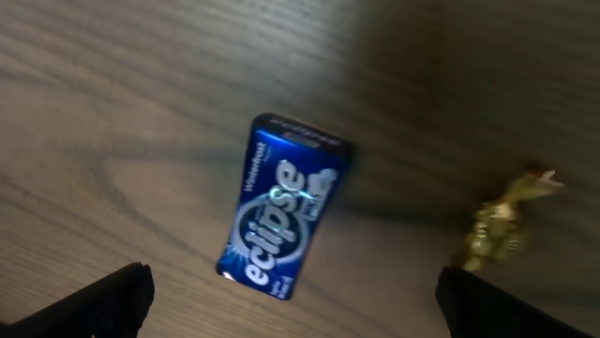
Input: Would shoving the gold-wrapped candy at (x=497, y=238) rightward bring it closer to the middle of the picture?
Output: no
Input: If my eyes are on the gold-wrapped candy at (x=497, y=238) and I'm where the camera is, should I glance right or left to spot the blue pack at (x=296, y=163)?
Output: left
